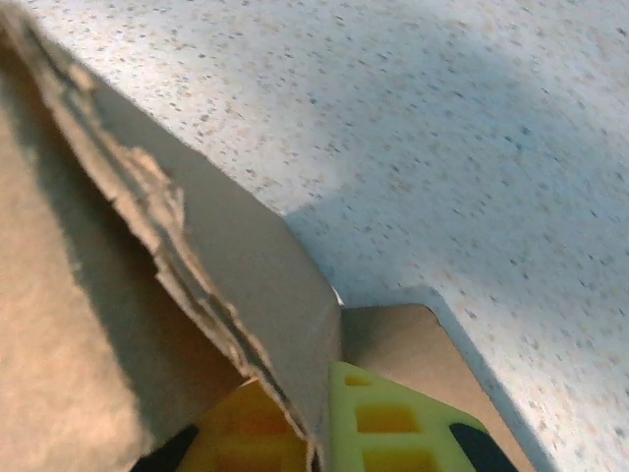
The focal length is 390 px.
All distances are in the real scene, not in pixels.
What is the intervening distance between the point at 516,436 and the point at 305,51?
222 millimetres

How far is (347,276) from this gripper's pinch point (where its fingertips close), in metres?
0.103

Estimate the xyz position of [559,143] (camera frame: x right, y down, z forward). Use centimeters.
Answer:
(12.0, -4.8, 18.8)

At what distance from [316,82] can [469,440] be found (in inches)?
7.67

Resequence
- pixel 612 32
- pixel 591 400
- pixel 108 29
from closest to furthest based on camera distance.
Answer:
pixel 591 400, pixel 612 32, pixel 108 29

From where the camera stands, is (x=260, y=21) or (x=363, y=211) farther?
(x=260, y=21)

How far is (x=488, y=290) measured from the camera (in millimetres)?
183

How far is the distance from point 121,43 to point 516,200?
0.245m

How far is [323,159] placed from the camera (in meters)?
0.205

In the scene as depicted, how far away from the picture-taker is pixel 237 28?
0.224m

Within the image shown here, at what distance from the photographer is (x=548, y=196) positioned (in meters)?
0.185

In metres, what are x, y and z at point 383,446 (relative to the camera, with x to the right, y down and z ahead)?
(0.010, 0.031, 0.057)

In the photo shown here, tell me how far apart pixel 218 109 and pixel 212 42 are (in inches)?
1.69

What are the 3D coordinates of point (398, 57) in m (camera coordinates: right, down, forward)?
(0.045, -0.099, 0.207)

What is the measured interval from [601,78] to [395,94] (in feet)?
0.332

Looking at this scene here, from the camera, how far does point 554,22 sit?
0.646 feet

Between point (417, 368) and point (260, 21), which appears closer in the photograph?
point (417, 368)

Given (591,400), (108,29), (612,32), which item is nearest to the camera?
(591,400)

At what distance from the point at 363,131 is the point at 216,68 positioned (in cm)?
9.4

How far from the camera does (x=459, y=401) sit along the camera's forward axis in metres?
0.178

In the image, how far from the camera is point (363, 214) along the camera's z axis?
7.77 inches

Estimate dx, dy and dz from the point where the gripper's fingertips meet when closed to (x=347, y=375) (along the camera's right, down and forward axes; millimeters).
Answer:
(5, -6, -11)

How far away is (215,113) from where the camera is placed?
0.715ft

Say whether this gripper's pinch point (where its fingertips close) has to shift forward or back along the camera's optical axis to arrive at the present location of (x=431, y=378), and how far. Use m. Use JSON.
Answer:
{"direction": "forward", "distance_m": 0.088}

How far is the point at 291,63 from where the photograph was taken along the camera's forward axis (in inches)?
8.48

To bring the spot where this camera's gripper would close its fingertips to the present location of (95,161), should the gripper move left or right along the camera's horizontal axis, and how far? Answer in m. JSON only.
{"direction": "left", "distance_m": 0.030}

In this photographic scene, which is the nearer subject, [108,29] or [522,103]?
[522,103]
